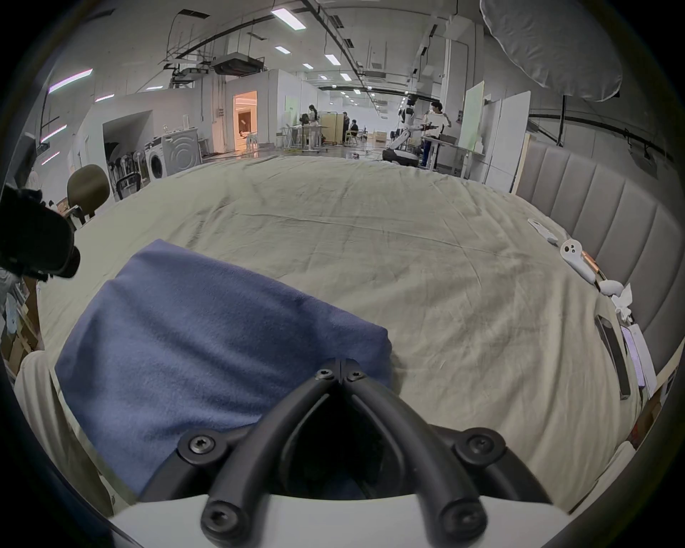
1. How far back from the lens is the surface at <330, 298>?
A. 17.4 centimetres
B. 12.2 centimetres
A
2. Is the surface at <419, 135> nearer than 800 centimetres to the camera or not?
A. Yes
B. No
A
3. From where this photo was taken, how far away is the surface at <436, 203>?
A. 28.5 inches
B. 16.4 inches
B
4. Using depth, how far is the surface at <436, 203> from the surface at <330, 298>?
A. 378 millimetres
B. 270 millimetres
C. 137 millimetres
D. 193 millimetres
A
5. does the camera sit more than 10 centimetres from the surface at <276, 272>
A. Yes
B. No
A
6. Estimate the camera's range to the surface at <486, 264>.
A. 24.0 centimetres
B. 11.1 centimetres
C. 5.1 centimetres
A
